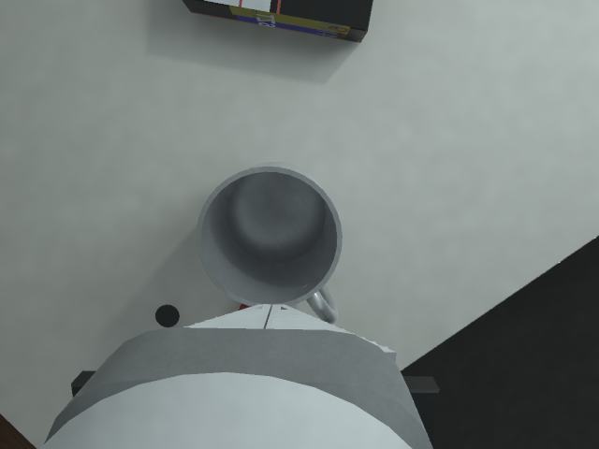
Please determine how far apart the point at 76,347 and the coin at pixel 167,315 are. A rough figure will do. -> Approximately 85 mm.
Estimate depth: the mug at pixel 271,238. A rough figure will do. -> Depth: 313 mm.
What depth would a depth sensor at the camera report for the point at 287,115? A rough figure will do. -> It's about 299 mm away.
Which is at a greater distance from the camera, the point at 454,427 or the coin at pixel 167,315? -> The point at 454,427 is deeper.
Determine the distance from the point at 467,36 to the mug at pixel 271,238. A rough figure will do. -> 213 mm or so.
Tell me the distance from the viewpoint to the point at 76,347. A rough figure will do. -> About 333 mm from the camera.
